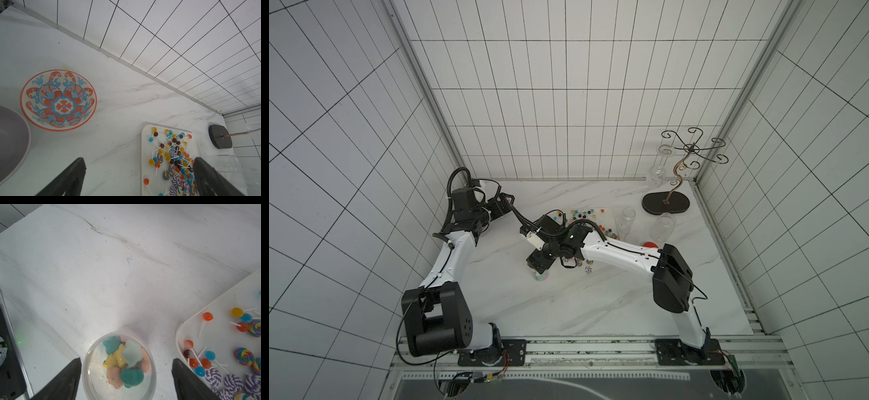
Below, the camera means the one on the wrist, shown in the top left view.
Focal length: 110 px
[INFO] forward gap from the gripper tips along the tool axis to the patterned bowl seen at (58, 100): 6 inches
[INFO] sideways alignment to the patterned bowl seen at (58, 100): 7 inches left
